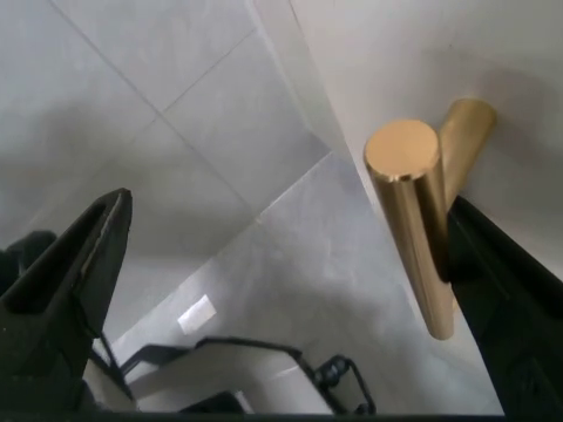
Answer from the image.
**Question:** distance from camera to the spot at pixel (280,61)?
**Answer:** 626 mm

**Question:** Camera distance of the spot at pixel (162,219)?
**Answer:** 732 mm

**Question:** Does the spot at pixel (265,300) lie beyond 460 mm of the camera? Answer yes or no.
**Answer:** yes

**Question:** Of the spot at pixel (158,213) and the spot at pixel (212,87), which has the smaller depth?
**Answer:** the spot at pixel (212,87)

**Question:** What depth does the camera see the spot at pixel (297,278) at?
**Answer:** 772 mm

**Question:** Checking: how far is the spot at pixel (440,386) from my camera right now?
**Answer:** 598 mm

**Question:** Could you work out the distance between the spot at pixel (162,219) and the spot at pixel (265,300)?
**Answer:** 265 mm

